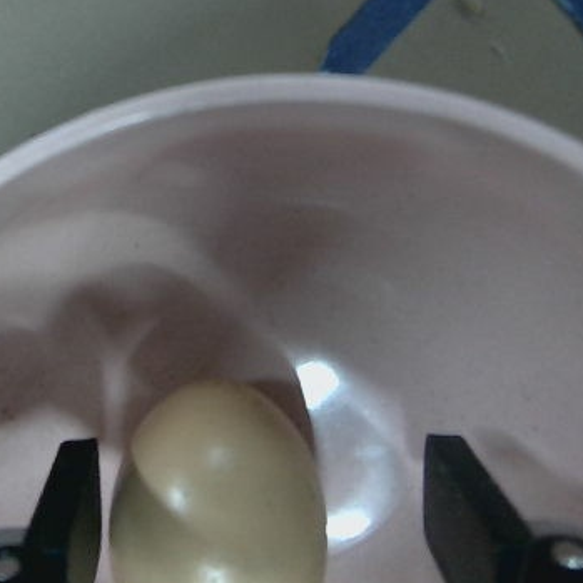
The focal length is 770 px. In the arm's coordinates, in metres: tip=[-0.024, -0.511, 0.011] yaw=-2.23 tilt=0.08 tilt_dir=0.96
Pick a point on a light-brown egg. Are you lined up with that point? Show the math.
Light-brown egg: at (214, 506)
Where the gripper would land: (258, 477)
Error right in the picture ≈ -0.007 m
Error up in the picture ≈ 0.006 m, ignoring height (the point only appears below the landing spot because of the viewpoint)
Picture right, in the arm's axes = (cos(yaw), sin(yaw)) = (cos(-2.23), sin(-2.23)) = (-0.612, -0.790)
Picture up, in the arm's axes = (-sin(yaw), cos(yaw)) = (0.790, -0.612)
Move = error right × picture right + error up × picture up = -0.007 × (-0.612, -0.790) + 0.006 × (0.790, -0.612) = (0.009, 0.002) m
New position = tip + move = (-0.024, -0.511) + (0.009, 0.002) = (-0.015, -0.509) m
Length of the move = √(0.009² + 0.002²) = 0.009 m
Lined up (within 0.02 m)? 0.009 < 0.02, so yes
